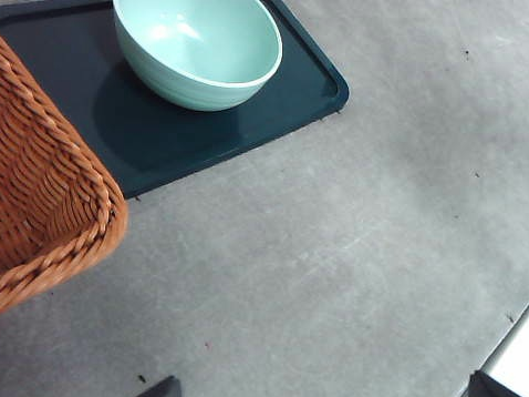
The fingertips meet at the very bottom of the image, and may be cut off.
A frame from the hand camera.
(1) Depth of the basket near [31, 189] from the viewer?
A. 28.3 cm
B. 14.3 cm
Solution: A
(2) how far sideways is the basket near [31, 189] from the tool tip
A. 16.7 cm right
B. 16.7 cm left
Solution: B
